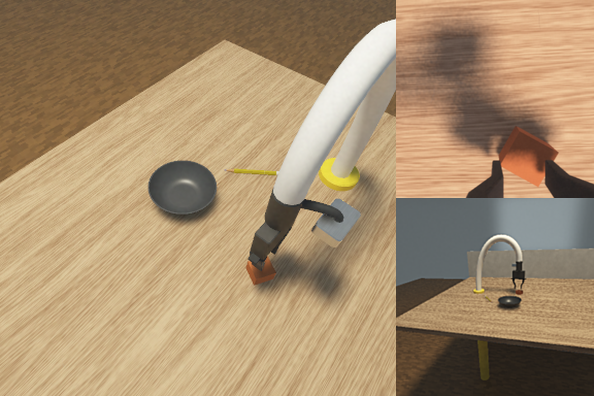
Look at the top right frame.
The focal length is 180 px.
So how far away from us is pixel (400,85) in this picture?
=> about 0.194 metres
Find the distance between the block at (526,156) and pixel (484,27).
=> about 0.138 metres
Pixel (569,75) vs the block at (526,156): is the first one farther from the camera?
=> yes
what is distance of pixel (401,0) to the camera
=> about 0.190 metres
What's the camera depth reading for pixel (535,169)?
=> about 0.173 metres
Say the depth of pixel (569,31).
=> about 0.197 metres
